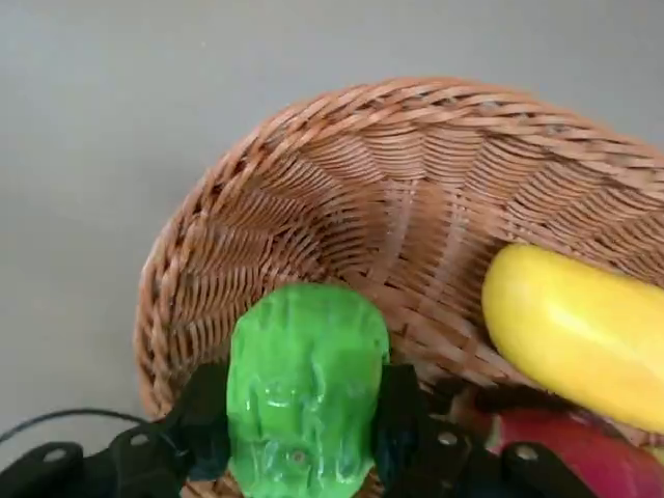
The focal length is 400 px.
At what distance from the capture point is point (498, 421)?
182mm

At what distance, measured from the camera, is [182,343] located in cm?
18.8

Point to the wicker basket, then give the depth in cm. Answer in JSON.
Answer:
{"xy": [341, 175], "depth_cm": 19.8}

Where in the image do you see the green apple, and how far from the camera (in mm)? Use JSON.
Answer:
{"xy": [306, 390], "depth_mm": 112}

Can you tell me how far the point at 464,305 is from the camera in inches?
8.65

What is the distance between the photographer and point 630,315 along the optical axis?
0.166 metres

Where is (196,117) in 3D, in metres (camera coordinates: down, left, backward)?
(-0.076, 0.077, -0.223)

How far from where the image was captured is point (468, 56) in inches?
8.26

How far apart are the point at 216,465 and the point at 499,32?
0.759 ft

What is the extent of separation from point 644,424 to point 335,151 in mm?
180

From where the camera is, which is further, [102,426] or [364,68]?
[102,426]

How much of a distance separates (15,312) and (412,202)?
25.3cm

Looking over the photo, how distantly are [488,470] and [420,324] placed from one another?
13.6 centimetres

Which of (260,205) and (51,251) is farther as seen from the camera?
(51,251)

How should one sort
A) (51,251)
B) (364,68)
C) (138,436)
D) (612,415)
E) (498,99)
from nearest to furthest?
(138,436) < (498,99) < (612,415) < (364,68) < (51,251)

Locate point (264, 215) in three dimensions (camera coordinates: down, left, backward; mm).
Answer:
(-19, 35, -198)

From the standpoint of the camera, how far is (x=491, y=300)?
0.184 metres

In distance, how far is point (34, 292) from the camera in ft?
0.808

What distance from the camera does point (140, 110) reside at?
224 millimetres
